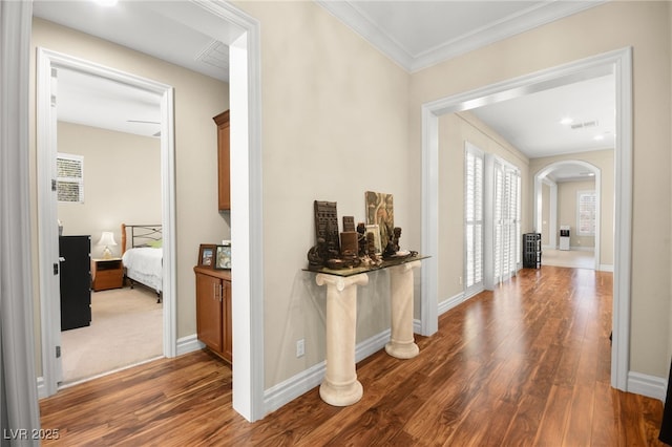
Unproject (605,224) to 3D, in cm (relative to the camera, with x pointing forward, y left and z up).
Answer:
(787, -699, -1)

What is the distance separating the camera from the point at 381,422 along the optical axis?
72.8 inches

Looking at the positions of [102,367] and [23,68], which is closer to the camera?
[23,68]

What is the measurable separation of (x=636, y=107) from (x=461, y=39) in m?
1.51

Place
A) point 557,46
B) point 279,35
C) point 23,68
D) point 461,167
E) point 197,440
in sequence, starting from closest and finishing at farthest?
point 23,68 → point 197,440 → point 279,35 → point 557,46 → point 461,167

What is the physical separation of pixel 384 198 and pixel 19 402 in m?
2.63

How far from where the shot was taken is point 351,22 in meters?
2.55

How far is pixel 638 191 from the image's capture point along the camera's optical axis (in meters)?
2.11

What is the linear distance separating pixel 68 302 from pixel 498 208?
663 cm

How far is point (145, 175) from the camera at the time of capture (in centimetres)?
630

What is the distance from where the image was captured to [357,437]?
172 cm

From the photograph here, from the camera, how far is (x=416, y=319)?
328 centimetres

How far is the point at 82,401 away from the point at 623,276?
3880 mm

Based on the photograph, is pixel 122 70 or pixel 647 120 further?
pixel 122 70

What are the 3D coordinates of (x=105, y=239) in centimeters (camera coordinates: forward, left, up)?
(564, 429, -30)

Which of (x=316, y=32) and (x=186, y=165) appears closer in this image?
(x=316, y=32)

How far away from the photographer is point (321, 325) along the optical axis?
2.35 meters

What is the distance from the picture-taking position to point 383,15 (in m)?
2.57

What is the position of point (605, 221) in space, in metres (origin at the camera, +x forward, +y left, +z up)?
(7.88, -6.99, 0.04)

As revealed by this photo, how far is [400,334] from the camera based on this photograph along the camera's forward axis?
277cm

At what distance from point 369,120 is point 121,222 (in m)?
5.66

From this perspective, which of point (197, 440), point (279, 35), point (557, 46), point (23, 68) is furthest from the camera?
point (557, 46)

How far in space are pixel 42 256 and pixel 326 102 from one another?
2.35 meters
